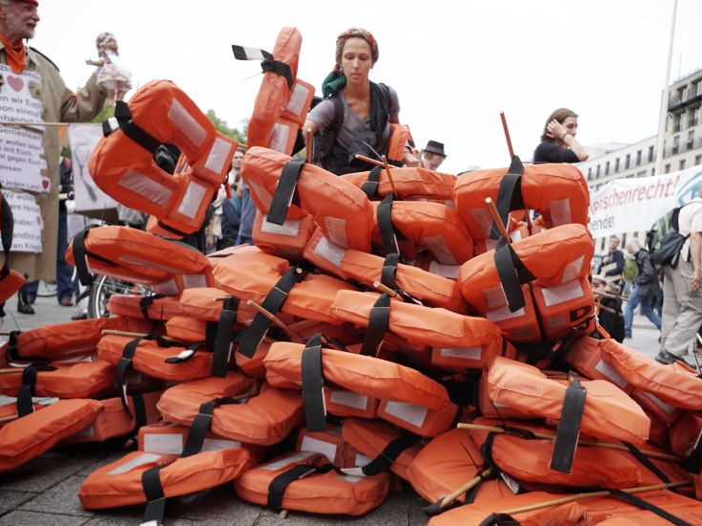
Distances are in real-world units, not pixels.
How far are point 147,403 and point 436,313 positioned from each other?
1.59m

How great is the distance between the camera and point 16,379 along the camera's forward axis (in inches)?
99.9

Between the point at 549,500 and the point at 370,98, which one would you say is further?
the point at 370,98

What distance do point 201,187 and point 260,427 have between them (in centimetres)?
130

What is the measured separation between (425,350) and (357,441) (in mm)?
482

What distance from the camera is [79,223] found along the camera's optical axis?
21.6ft

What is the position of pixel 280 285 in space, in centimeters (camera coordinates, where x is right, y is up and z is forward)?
(-32, -10, 225)

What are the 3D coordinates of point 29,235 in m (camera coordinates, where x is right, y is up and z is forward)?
(-2.58, 0.22, 4.09)

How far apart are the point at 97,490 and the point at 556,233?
197cm

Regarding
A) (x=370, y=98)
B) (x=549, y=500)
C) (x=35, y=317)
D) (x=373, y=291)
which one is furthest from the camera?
(x=35, y=317)

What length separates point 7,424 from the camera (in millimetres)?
2215

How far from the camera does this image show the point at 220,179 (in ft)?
8.64

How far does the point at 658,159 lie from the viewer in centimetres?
1631

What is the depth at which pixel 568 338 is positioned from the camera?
2.22m

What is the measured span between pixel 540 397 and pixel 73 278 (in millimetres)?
8169

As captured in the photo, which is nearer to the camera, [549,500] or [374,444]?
[549,500]

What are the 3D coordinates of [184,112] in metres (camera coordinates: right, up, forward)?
(-0.80, 0.72, 2.40)

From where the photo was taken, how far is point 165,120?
7.71 feet

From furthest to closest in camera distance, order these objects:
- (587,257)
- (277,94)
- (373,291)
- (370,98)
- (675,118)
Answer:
(675,118)
(370,98)
(277,94)
(373,291)
(587,257)

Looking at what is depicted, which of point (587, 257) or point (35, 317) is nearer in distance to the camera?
point (587, 257)

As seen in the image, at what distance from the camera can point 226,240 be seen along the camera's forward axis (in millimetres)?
7528

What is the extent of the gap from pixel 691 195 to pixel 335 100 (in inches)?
343

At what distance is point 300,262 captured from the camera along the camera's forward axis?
2503 millimetres
